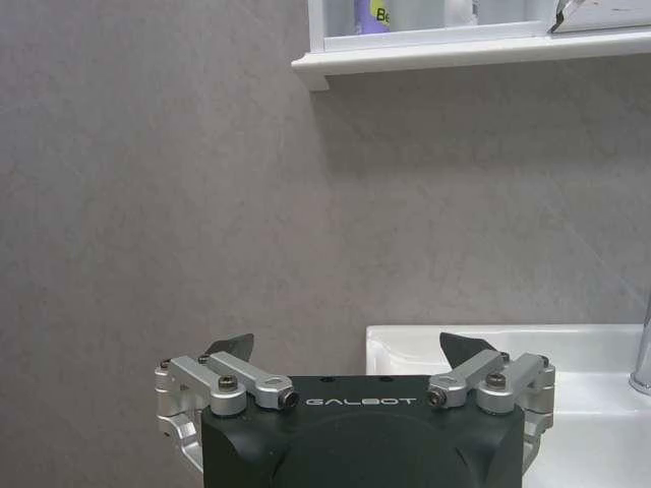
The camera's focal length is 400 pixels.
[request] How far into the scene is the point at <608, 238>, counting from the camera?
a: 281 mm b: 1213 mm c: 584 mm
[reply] c
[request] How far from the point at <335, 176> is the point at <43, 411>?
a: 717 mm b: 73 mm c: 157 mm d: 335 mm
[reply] a
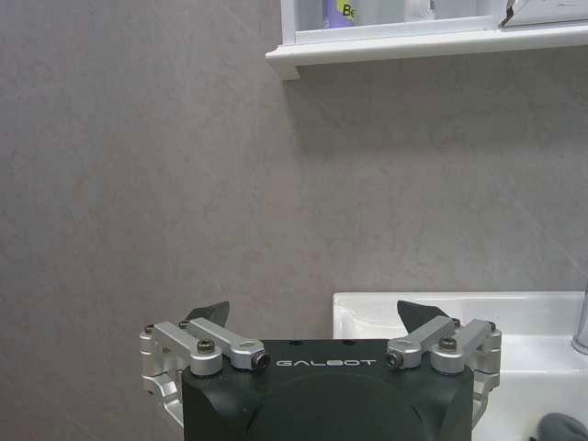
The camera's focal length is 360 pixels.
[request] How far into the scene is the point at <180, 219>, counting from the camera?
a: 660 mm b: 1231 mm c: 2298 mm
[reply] a
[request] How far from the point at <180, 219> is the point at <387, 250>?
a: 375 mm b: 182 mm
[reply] a
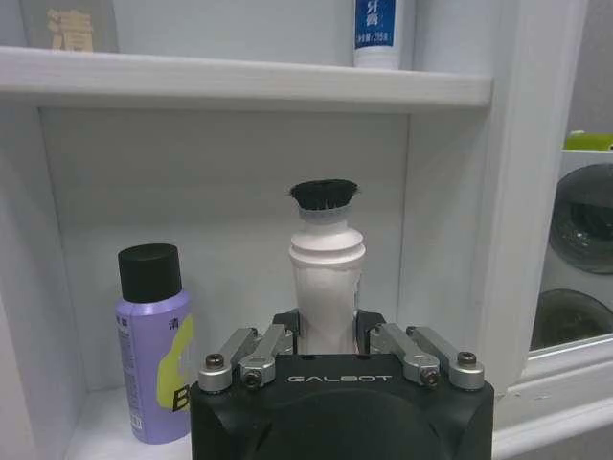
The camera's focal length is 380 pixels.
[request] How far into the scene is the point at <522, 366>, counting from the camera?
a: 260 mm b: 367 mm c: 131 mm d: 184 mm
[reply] a
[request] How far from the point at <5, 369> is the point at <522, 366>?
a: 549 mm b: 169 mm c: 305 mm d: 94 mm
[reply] c
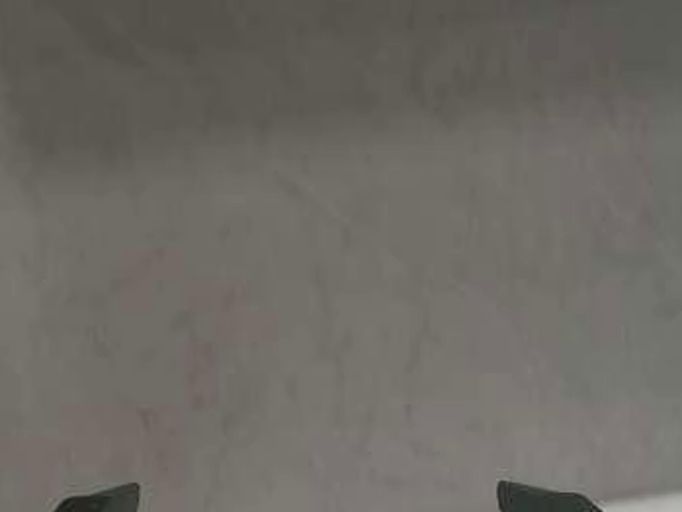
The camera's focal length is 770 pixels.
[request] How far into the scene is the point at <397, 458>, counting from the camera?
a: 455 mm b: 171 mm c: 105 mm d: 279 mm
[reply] a
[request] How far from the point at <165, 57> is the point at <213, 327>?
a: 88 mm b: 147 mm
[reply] b
